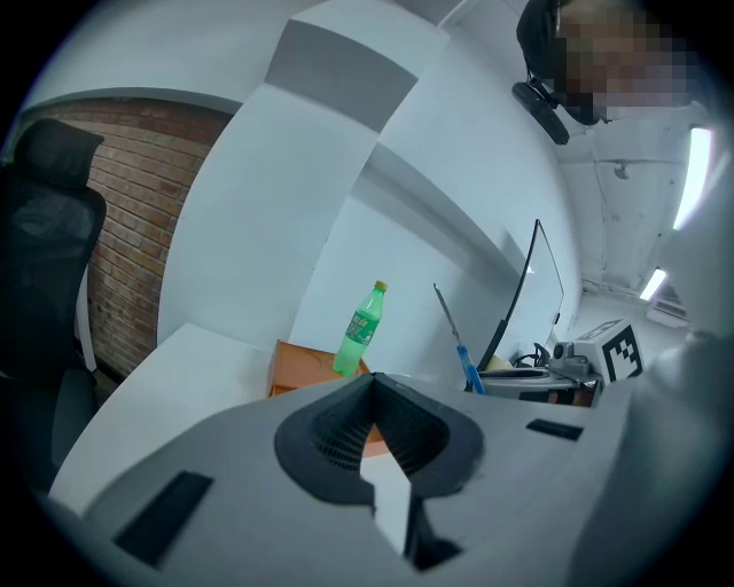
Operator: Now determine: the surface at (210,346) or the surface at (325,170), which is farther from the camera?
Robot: the surface at (325,170)
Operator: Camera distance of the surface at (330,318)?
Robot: 70.2 cm
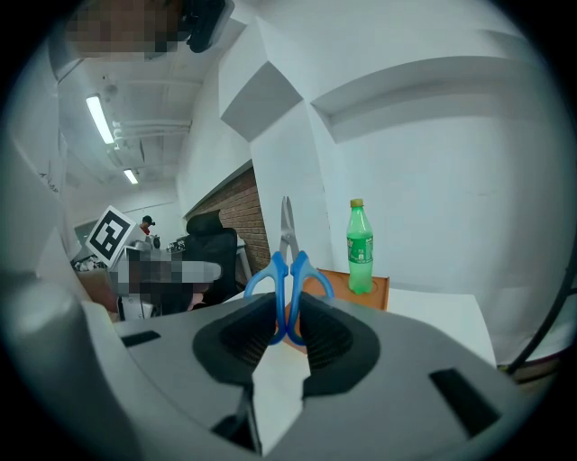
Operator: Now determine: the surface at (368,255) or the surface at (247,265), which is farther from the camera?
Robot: the surface at (247,265)
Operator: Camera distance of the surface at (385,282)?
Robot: 31.9 cm
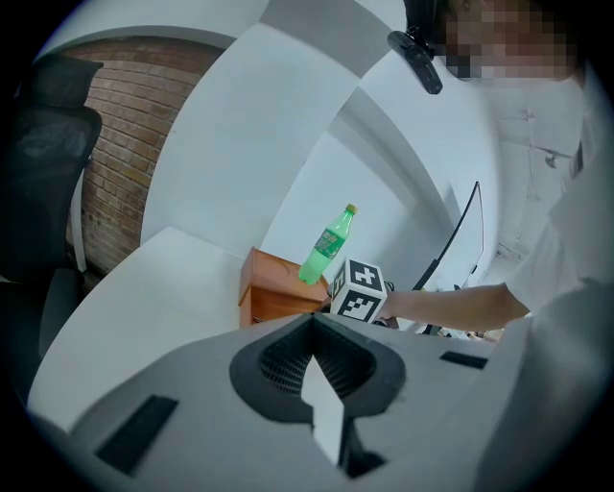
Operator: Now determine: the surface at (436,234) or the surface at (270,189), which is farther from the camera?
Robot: the surface at (436,234)
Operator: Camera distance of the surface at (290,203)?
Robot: 62.0 cm
